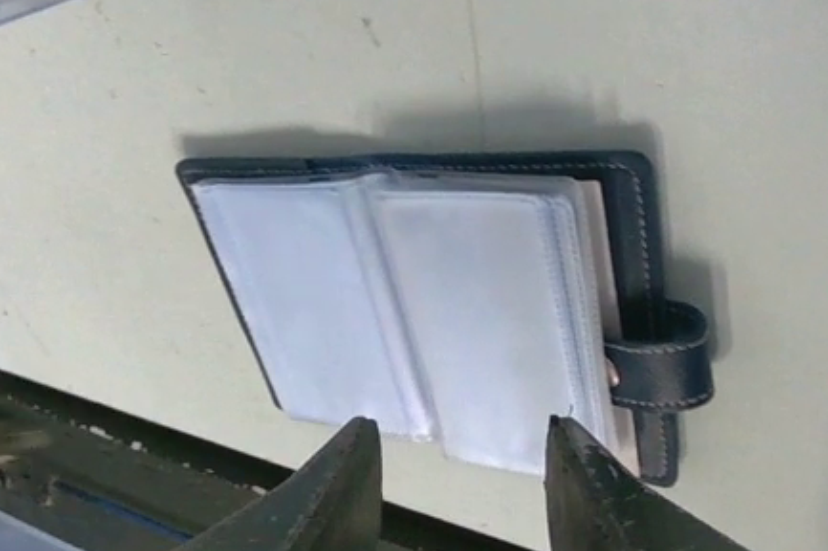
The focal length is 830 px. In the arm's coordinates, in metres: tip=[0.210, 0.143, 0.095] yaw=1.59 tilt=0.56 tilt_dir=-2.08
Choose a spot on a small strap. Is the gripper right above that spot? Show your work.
Small strap: at (664, 368)
Spot straight below the gripper: (602, 255)
Error right in the picture: about 0.020 m
Error up in the picture: about -0.026 m
Picture right, in the arm's axes = (cos(yaw), sin(yaw)) = (cos(1.59), sin(1.59)) = (-0.019, 1.000)
Picture up, in the arm's axes = (-sin(yaw), cos(yaw)) = (-1.000, -0.019)
Move = error right * picture right + error up * picture up = 0.020 * (-0.019, 1.000) + (-0.026) * (-1.000, -0.019) = (0.026, 0.020) m
Goal = tip + move = (0.210, 0.143) + (0.026, 0.020) = (0.236, 0.163) m
Length of the move = sqrt(0.026^2 + 0.020^2) = 0.033 m
Lined up (within 0.02 m)? 0.033 >= 0.02, so no
